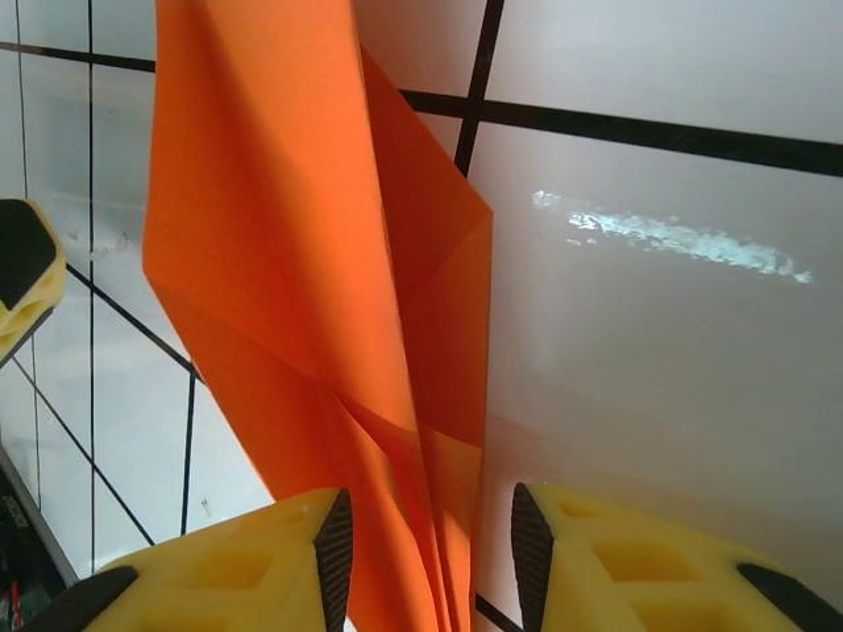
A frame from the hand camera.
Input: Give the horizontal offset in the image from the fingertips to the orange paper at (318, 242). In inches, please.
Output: Seen from the wrist camera, the orange paper at (318, 242) is offset from the fingertips by 0.9 inches left.
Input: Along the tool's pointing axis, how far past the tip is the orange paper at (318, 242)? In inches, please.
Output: The approach-axis offset between the TCP and the orange paper at (318, 242) is 1.2 inches.
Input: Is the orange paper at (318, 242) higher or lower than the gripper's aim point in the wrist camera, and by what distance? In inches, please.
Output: Aligning the fingers with the orange paper at (318, 242), as seen in the wrist camera, takes a vertical move of 1.6 inches up.
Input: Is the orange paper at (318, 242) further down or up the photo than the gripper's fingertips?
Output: In the photo, the orange paper at (318, 242) appears further up.
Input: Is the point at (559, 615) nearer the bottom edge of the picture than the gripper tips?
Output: Yes.
